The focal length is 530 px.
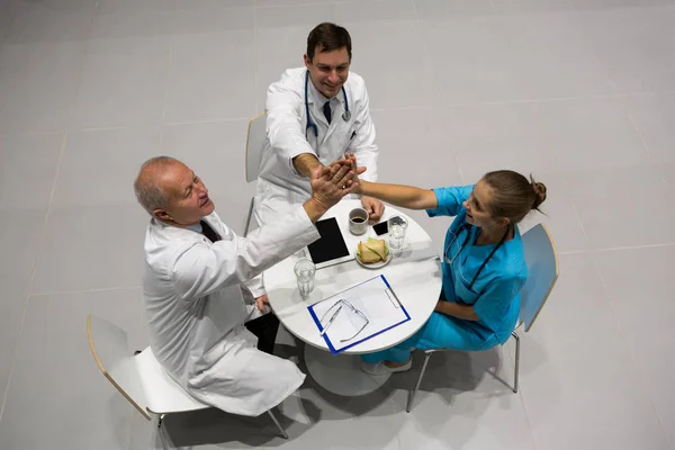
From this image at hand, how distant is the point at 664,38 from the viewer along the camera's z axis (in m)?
4.33

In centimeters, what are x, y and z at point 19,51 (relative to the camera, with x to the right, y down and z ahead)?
(-256, -140, 424)

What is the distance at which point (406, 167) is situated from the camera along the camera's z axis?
355cm

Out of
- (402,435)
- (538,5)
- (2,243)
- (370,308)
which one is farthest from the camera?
(538,5)

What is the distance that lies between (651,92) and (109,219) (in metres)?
3.96

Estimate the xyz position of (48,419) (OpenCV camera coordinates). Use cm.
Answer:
(-140, 94, 256)

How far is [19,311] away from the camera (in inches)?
114

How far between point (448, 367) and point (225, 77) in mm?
2731

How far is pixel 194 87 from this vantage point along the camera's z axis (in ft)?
13.1

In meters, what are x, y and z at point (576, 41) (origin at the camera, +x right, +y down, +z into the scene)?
(1.95, -1.50, 4.30)

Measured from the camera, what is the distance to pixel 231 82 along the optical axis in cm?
404

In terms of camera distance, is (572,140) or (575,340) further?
(572,140)

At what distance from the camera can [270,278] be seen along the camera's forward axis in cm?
216

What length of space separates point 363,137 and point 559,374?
1.56 metres

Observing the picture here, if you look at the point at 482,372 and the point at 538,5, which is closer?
the point at 482,372

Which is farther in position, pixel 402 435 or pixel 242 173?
pixel 242 173

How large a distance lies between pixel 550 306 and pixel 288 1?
337cm

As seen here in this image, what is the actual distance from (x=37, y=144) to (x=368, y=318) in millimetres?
2899

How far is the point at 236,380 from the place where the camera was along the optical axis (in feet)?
6.86

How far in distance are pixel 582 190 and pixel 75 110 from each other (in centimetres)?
359

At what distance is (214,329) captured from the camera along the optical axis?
207 cm

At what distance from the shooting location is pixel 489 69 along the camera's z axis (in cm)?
412

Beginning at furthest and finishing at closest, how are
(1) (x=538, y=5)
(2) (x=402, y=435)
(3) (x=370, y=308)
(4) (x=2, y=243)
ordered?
1. (1) (x=538, y=5)
2. (4) (x=2, y=243)
3. (2) (x=402, y=435)
4. (3) (x=370, y=308)
